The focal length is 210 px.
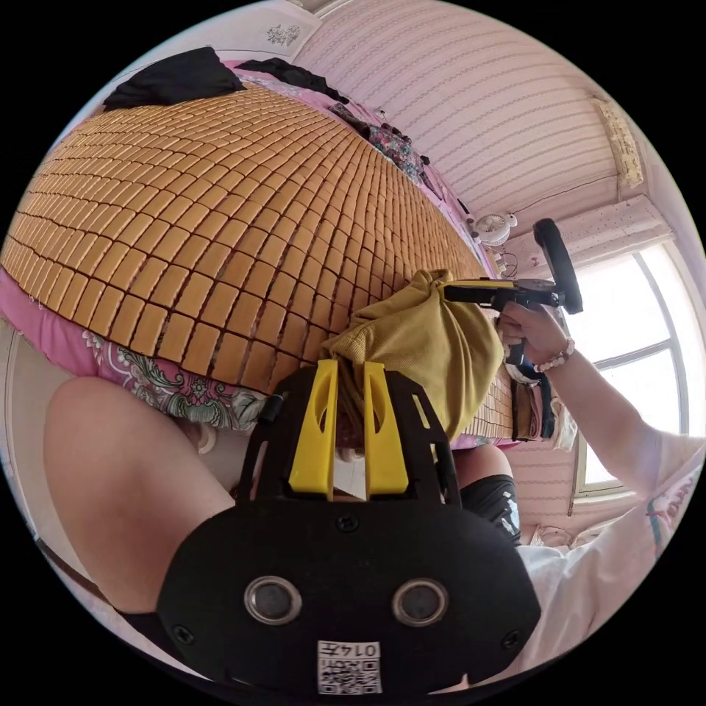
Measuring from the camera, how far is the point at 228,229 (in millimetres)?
140

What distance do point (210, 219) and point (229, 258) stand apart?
5.0 cm

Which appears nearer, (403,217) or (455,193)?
(403,217)

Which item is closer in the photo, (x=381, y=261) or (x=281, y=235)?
(x=281, y=235)

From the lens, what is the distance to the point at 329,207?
0.736 feet

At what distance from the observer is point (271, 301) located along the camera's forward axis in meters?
0.15

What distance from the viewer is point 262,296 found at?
0.15 meters

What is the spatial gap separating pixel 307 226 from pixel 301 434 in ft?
0.70

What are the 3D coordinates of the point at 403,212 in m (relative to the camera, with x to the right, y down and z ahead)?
(0.103, -0.323, 0.381)

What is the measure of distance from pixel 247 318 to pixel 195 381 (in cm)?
5.9

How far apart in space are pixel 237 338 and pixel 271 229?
116 millimetres

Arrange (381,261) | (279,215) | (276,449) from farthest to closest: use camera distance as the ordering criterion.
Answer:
(381,261)
(279,215)
(276,449)

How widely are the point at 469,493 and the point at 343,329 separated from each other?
37.0 centimetres

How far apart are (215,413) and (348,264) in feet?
0.67

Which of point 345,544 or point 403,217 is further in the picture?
point 403,217

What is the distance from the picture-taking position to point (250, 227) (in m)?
0.15

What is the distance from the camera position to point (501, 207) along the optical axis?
1.20 m

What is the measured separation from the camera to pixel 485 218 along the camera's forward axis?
0.84 metres

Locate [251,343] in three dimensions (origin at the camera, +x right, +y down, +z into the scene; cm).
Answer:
(-7.7, -1.2, 13.9)

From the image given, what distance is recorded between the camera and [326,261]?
20.5 centimetres

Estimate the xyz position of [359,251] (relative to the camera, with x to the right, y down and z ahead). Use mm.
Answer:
(3, -139, 243)

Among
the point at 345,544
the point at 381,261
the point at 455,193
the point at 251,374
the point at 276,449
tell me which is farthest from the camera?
the point at 455,193

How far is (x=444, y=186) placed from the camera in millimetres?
905
